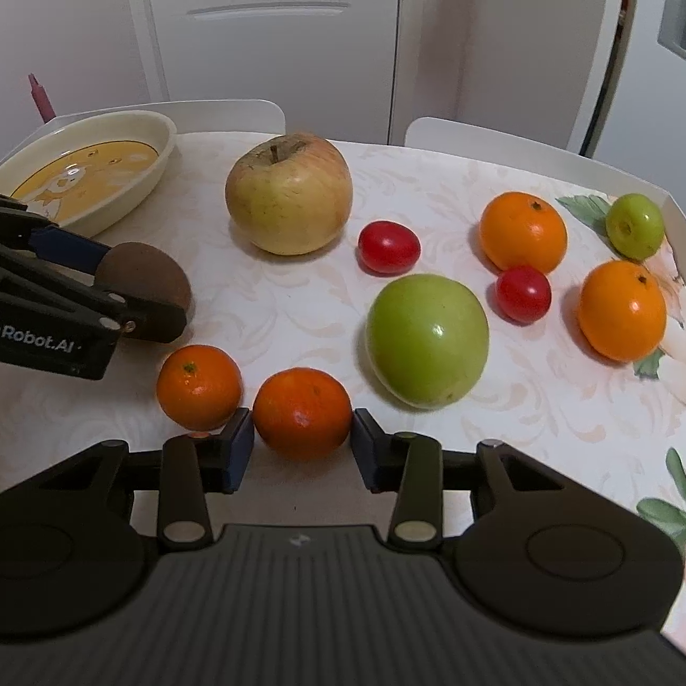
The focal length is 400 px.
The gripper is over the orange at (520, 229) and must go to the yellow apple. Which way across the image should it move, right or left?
left
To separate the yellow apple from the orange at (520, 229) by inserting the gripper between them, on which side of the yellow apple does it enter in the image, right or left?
right
